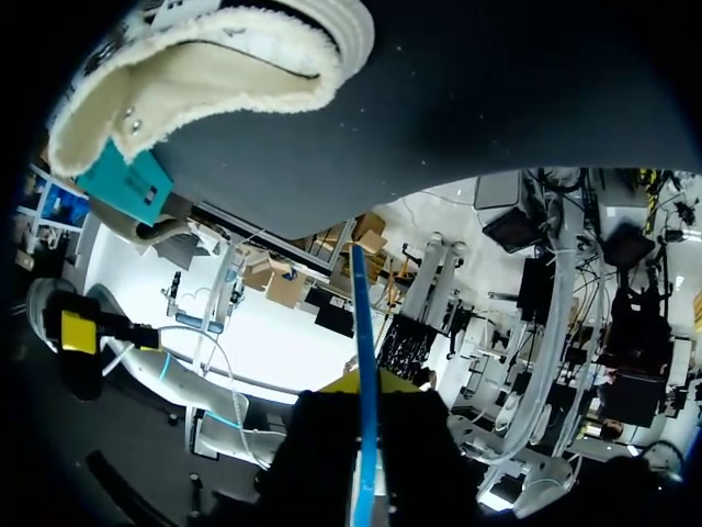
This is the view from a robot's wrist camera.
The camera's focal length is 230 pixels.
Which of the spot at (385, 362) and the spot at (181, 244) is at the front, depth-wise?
The spot at (385, 362), by the look of it.
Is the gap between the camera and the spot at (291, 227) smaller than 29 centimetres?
No
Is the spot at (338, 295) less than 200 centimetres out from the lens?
No
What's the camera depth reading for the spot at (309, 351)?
The camera is 333 centimetres from the spot at (309, 351).
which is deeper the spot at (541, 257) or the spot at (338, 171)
That's the spot at (541, 257).
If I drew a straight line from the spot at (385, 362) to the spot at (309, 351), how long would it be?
It's about 196 centimetres.
